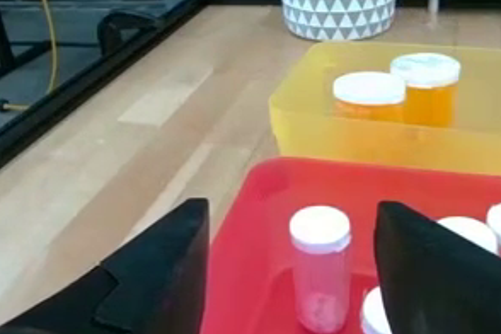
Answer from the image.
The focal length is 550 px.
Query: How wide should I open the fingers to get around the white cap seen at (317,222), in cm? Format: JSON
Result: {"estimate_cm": 2.6}
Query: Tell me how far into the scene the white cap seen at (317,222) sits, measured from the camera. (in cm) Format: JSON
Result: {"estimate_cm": 24.7}
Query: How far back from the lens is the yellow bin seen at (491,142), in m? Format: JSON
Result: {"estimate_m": 0.293}
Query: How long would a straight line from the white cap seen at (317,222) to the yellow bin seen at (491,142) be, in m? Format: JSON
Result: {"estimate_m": 0.115}
